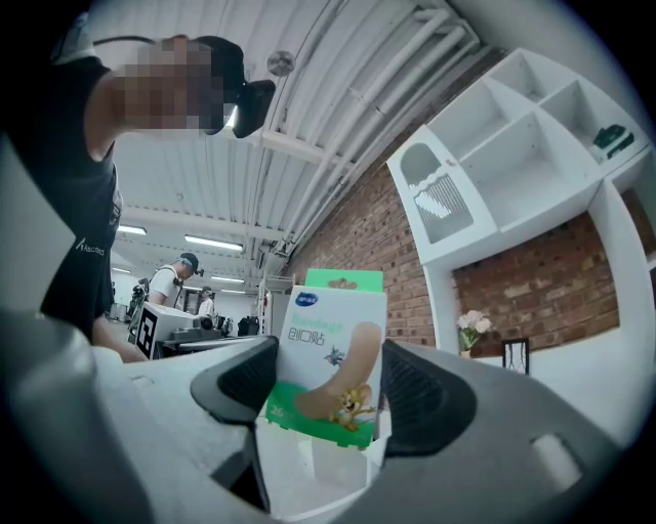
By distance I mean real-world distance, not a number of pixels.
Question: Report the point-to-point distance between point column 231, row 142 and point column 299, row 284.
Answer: 2.57 m

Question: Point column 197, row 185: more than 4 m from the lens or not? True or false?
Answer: False

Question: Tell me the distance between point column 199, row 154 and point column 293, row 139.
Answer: 1.33 m

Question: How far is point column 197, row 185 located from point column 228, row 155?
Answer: 0.91 m

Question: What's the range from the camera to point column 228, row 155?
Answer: 1.60 m

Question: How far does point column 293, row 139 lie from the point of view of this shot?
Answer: 1.51 m

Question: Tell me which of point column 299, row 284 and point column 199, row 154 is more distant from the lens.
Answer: Point column 299, row 284

